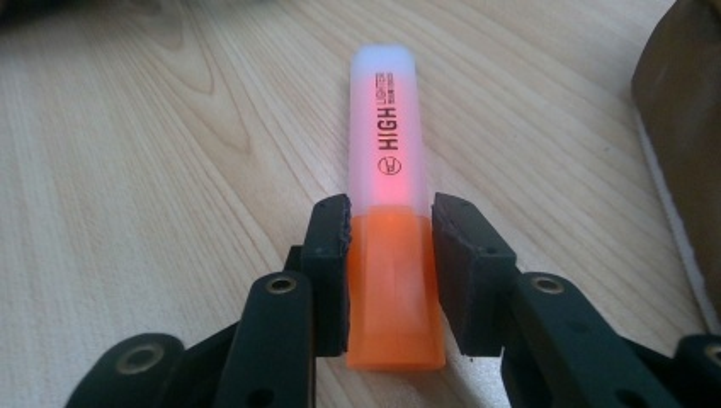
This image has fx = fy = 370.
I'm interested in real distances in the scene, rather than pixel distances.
Query: How much distance lies between the spot at pixel x=216, y=77 and the spot at pixel x=510, y=126, point to point?
Result: approx. 12.7 centimetres
Query: What's the camera's distance to the spot at pixel x=424, y=242?
Result: approx. 9.1 centimetres
Query: The spot at pixel x=424, y=242 is how far from the spot at pixel x=68, y=233?
Result: approx. 12.2 centimetres
Query: I need to know which is nearer the camera, the spot at pixel x=383, y=369 or the spot at pixel x=136, y=174.
Result: the spot at pixel x=383, y=369
Query: Relative to the camera, is the spot at pixel x=497, y=216 nearer than the spot at pixel x=216, y=77? (Y/N)
Result: Y
Query: depth of the spot at pixel x=510, y=126
Result: approx. 14.0 centimetres
Query: Guess how far the spot at pixel x=68, y=233 is from the lens.
Result: approx. 12.7 centimetres
